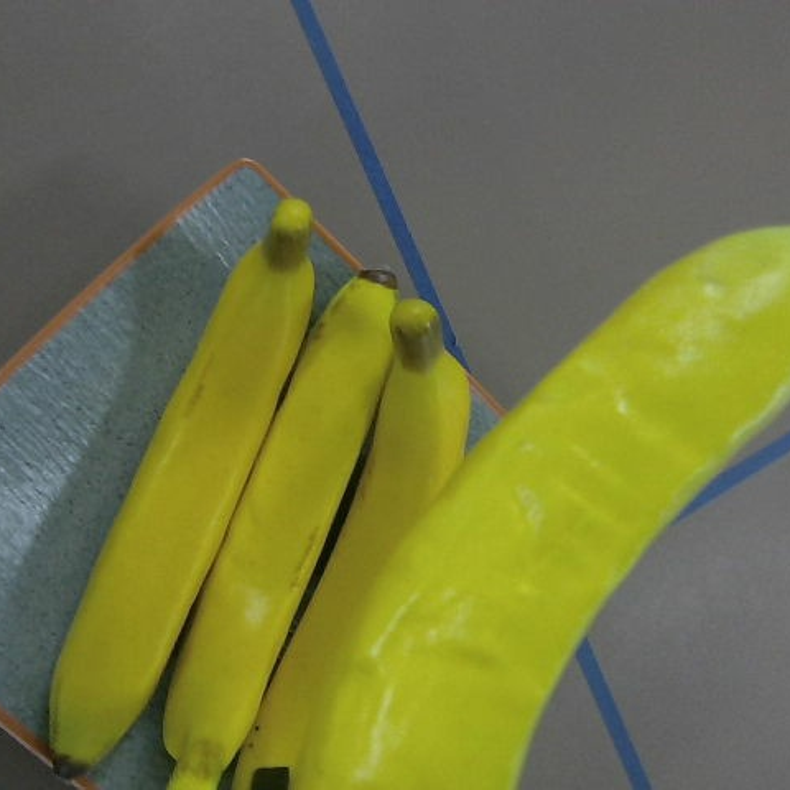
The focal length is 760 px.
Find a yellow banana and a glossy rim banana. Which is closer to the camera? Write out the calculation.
Yellow banana: pixel (303, 468), depth ≈ 27.8 cm
Glossy rim banana: pixel (486, 599), depth ≈ 16.1 cm
Depths: 16.1 < 27.8
Closer to the camera: glossy rim banana
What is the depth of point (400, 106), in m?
0.400
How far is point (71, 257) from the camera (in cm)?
34.0
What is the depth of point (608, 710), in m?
0.394
